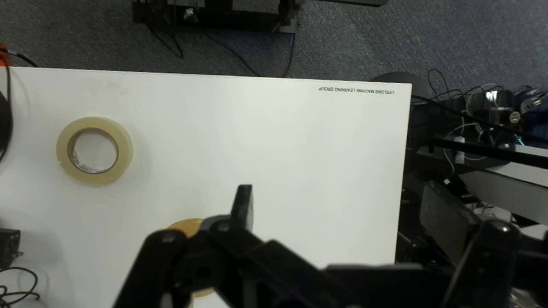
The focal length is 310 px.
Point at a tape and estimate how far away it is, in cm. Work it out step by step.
Location: (94, 176)
Endpoints: (94, 117), (94, 185)
Size in pixels = 185 - 117 = 68 px
Actual size ~ 11.8 cm
Depth = focal length * actual size / size in pixels = 310 * 11.8 / 68 = 53.8 cm
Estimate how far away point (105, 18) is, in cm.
119.5
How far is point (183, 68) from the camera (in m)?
1.26
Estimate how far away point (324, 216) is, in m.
0.66
